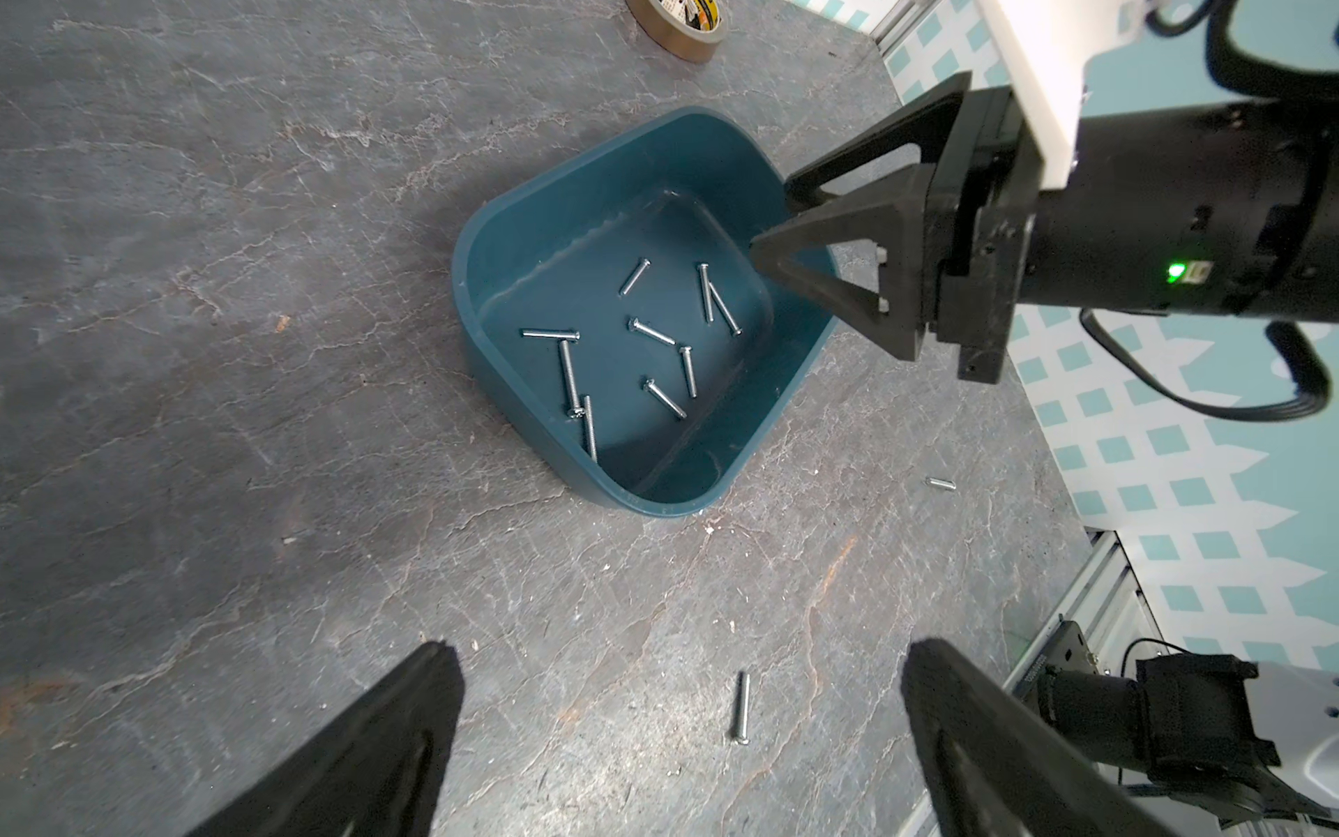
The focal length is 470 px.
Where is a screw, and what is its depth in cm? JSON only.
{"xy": [648, 385], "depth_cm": 29.2}
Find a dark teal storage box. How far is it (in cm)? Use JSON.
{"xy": [671, 196], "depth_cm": 35.0}
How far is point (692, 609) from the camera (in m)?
0.273
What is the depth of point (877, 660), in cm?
33.6
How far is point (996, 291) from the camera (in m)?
0.143
